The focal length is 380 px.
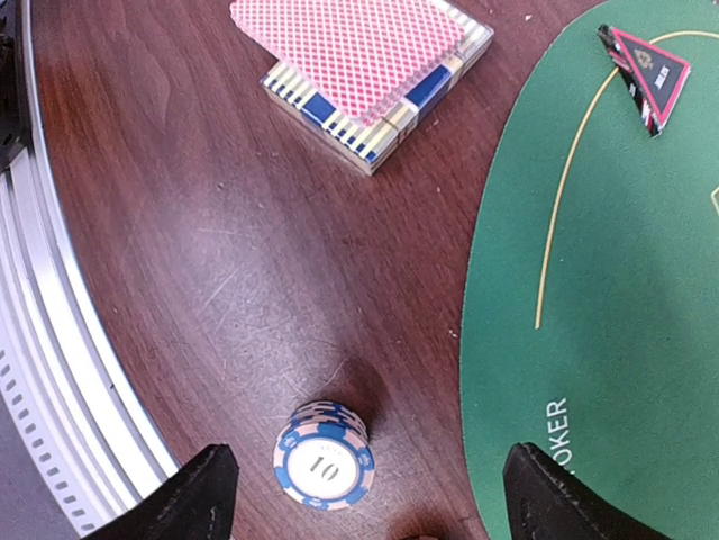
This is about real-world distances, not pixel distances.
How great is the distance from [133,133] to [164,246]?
70mm

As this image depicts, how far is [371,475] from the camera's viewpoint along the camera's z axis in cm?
13.2

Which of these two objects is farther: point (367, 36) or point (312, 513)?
point (312, 513)

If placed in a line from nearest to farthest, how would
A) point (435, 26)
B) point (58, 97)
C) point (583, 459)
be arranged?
point (435, 26) → point (583, 459) → point (58, 97)

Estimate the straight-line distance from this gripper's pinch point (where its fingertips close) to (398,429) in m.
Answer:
0.08

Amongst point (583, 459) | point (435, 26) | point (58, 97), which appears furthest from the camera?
point (58, 97)

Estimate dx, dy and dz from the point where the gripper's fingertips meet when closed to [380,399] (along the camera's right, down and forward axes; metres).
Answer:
(0.005, 0.005, 0.074)

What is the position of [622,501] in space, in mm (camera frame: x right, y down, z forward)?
(148, 134, 155)

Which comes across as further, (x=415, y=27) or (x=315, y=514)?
(x=315, y=514)

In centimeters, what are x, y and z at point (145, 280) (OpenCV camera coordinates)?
(-11.3, 0.7, 17.4)

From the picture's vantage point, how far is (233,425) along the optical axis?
0.17m

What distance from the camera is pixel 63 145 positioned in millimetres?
179

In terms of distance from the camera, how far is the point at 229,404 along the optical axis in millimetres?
170

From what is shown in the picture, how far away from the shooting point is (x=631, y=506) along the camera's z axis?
154 millimetres

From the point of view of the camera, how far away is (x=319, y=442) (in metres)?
0.13

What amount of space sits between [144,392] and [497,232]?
0.20 metres

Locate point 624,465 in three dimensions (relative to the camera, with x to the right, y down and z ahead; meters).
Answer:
(0.142, 0.108, 0.156)

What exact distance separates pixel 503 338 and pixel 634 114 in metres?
0.14

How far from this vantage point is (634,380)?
0.16 meters

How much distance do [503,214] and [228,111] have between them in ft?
0.47

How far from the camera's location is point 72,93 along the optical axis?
0.18 metres

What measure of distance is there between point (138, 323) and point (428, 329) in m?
0.15

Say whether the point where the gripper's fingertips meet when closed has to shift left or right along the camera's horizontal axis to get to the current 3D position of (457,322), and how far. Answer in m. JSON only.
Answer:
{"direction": "right", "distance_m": 0.040}

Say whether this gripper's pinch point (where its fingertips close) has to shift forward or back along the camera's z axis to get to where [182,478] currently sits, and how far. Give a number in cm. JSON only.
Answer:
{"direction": "back", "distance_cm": 2.0}

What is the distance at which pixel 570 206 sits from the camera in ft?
0.53

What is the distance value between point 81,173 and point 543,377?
0.897ft

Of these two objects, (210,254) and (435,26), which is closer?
(435,26)
